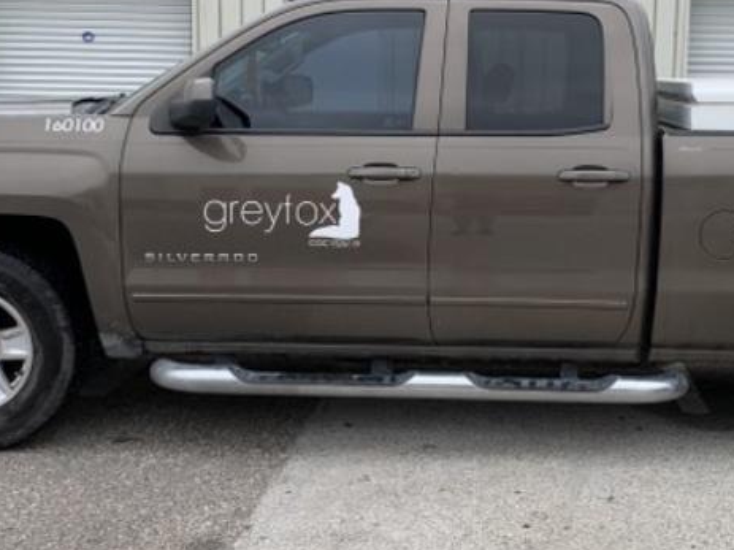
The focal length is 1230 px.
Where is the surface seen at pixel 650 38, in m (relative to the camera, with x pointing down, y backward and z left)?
(-0.98, -5.01, -1.18)

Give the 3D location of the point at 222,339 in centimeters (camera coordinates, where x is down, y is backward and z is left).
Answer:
(26, -518, 59)

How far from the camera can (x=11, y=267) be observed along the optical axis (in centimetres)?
515

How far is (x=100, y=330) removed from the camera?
521 cm

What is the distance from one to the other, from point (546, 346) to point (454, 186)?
767 millimetres

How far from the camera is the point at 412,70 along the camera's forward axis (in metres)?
4.97

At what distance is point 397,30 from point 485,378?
1456mm

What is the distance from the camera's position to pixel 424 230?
4873 mm

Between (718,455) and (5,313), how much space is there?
3.04 m

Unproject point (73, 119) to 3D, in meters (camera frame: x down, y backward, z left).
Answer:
(-0.63, -5.12, 1.18)

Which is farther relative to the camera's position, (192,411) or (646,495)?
(192,411)

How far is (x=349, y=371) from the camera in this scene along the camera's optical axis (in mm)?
5873

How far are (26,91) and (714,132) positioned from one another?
1243 cm

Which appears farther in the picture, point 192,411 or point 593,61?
point 192,411

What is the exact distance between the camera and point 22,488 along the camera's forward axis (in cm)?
487

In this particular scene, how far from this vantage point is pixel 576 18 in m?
4.95

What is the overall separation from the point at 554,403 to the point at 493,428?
1.59 feet

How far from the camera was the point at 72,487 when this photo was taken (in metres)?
4.88

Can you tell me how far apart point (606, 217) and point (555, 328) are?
1.64 ft

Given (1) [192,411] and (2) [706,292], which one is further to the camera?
(1) [192,411]

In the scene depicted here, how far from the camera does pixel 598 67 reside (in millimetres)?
4897
